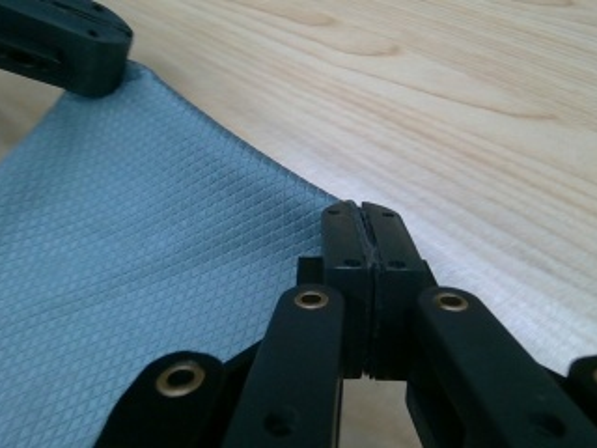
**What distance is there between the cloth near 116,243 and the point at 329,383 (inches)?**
3.5 in.

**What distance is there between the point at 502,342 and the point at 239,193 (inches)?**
3.1 in.

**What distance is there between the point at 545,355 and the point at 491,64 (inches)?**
4.3 in.

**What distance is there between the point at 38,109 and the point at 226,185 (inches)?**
4.4 in.

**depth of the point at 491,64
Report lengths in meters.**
0.153 m.

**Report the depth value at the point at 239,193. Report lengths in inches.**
4.5 in.

